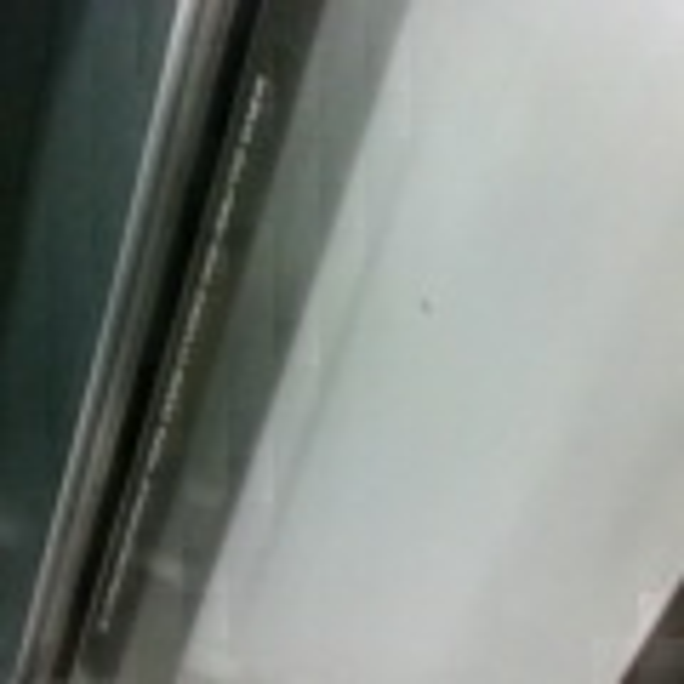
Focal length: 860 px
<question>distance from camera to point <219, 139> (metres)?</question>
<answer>0.202 m</answer>
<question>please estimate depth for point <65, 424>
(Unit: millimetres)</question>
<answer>235 mm</answer>
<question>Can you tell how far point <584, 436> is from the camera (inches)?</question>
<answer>6.9 in</answer>
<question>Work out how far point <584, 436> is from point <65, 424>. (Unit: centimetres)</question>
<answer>13.8 cm</answer>
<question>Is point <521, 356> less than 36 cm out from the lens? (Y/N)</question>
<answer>Y</answer>
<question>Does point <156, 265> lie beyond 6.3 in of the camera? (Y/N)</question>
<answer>Y</answer>
